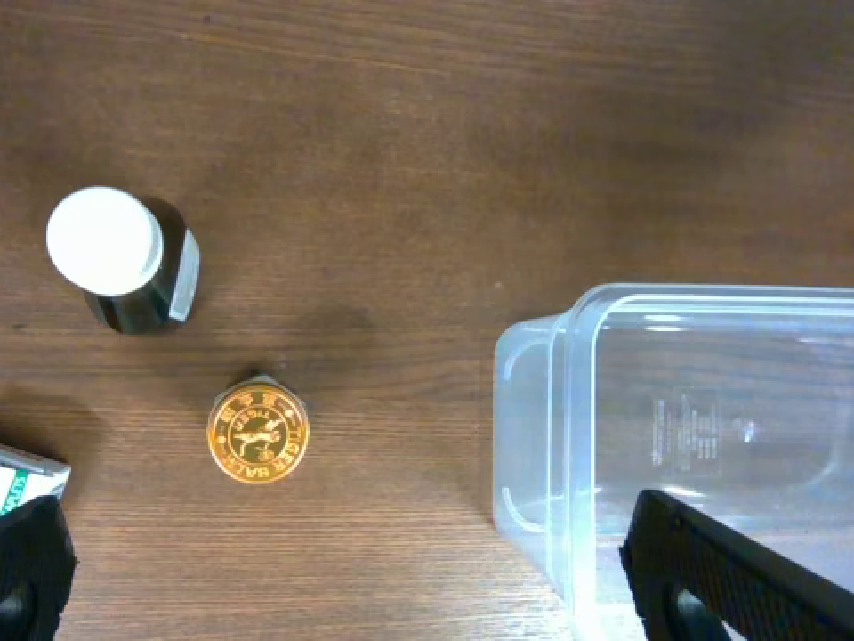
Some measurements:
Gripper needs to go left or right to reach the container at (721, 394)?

Right.

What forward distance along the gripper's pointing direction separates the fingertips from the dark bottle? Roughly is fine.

87 mm.

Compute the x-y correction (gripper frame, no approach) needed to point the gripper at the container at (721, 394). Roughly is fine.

Right by 204 mm, then down by 104 mm.

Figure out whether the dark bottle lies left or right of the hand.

Left.

